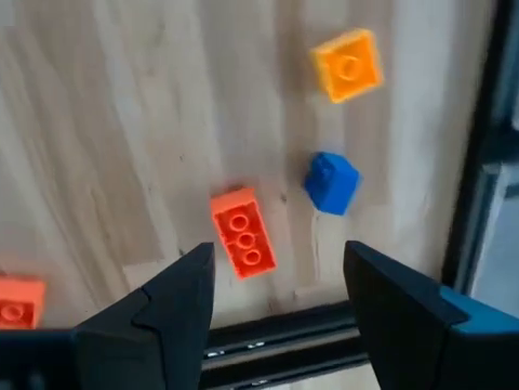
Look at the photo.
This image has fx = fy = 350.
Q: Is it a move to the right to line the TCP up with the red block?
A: No
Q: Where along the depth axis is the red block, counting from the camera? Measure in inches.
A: 9.8
